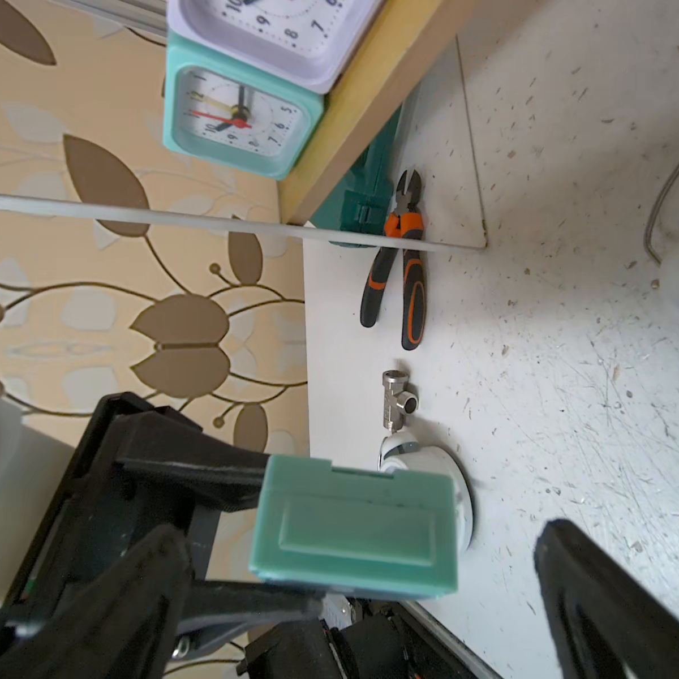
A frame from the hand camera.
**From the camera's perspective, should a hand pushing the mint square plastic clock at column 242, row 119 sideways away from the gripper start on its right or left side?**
Right

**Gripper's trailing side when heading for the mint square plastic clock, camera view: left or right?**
Right

